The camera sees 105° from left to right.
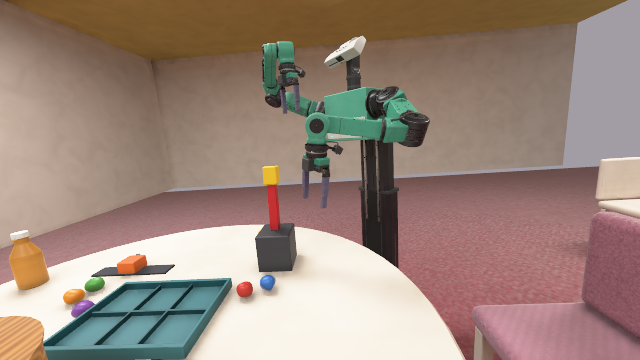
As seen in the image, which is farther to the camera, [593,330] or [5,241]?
[5,241]

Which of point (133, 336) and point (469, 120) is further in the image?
point (469, 120)

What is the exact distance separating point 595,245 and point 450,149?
6.07m

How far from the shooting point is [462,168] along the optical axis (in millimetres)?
6399

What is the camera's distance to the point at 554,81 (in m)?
5.94

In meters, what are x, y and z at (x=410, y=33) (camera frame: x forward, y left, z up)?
(5.634, -2.046, 3.312)

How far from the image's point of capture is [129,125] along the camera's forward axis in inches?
214.32

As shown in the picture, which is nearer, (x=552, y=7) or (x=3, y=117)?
(x=3, y=117)

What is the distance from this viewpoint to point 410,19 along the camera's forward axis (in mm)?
4911

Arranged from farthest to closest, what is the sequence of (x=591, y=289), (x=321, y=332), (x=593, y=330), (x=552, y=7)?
(x=552, y=7) > (x=591, y=289) > (x=593, y=330) > (x=321, y=332)

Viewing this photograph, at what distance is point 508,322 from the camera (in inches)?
33.26

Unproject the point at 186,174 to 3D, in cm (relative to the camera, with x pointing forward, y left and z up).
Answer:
(674.1, 361.1, 14.9)

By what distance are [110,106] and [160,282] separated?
5.95 m

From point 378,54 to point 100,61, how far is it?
19.127 feet

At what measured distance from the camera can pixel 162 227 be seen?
3.63 metres

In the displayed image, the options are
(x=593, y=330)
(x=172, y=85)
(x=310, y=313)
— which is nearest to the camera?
(x=310, y=313)

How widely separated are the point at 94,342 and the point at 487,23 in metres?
7.35

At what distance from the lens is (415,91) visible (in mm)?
6112

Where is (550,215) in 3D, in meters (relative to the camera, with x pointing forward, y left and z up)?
(3.069, -2.839, -0.437)

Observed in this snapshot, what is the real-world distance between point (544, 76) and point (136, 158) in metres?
9.66

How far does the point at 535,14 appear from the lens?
508.4 centimetres

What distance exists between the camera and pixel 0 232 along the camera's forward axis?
3251 millimetres

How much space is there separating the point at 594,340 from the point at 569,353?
118mm
